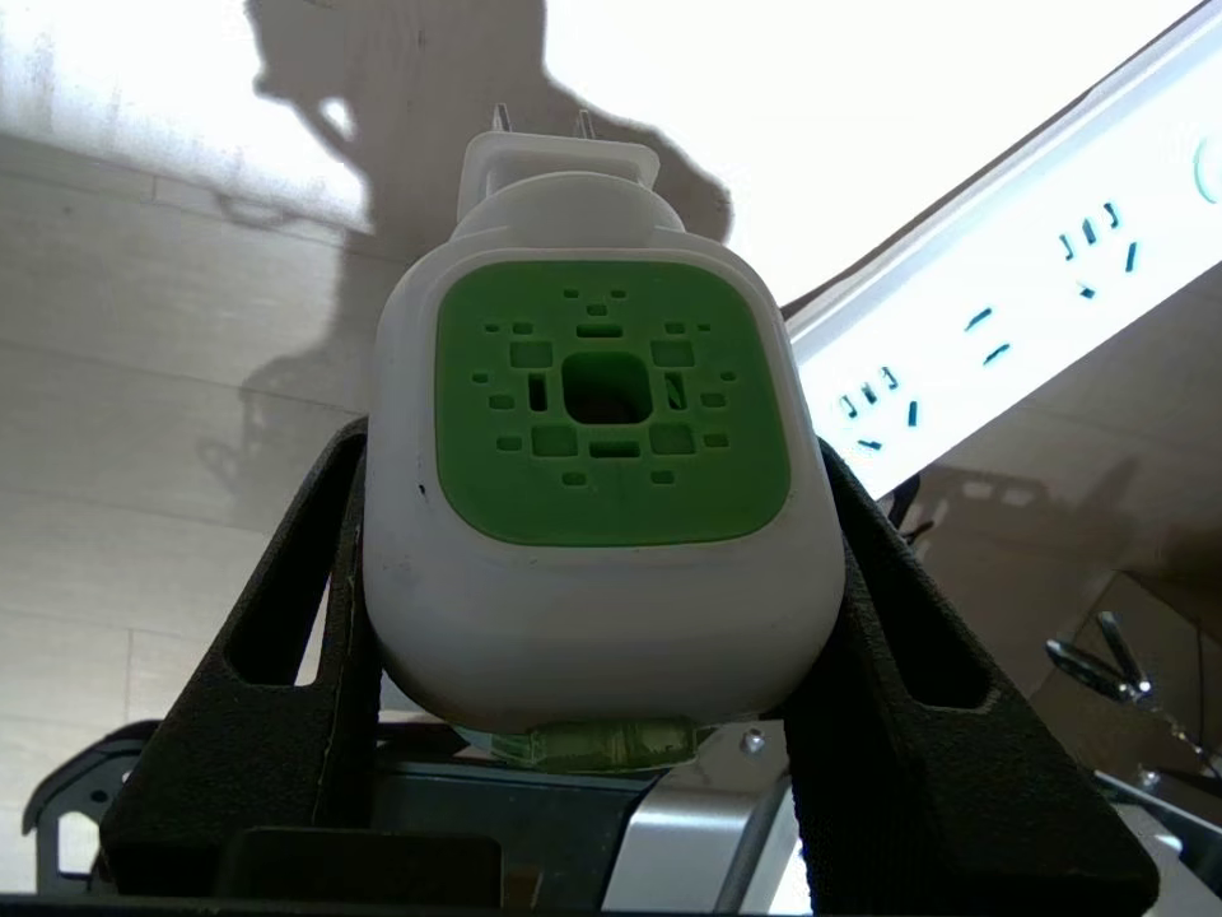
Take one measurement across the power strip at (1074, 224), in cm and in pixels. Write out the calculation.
True size ≈ 5.5 cm
Edge pixels: (1021, 145), (1138, 318)
Size in the image = √((1138 - 1021)² + (318 - 145)²) = 209 px
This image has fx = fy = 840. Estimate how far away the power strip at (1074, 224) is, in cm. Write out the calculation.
Depth = focal length × true size / size in the image = 840 × 5.5 / 209 = 22.1 cm
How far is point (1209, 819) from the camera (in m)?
0.40
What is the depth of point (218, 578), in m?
1.06
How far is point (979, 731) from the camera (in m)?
0.07
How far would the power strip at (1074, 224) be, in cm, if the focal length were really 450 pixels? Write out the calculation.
Depth = focal length × true size / size in the image = 450 × 5.5 / 209 = 11.8 cm
